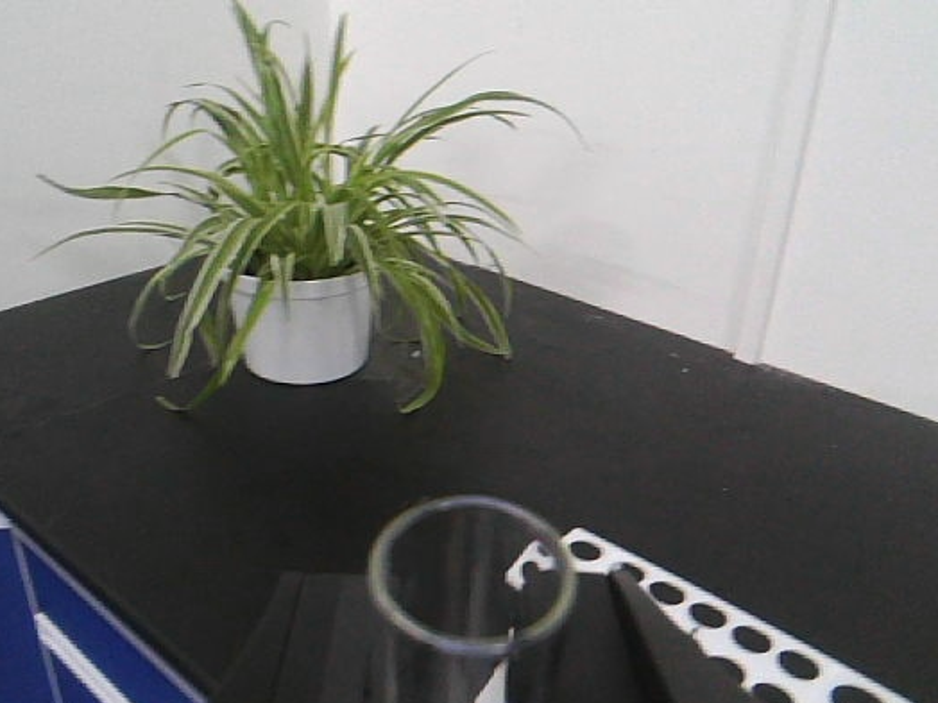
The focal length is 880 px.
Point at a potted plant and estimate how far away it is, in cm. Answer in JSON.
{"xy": [314, 219], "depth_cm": 86.4}
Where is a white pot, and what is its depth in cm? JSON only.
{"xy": [310, 338], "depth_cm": 93.0}
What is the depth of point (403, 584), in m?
0.105
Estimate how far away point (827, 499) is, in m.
0.810
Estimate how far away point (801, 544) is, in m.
0.752
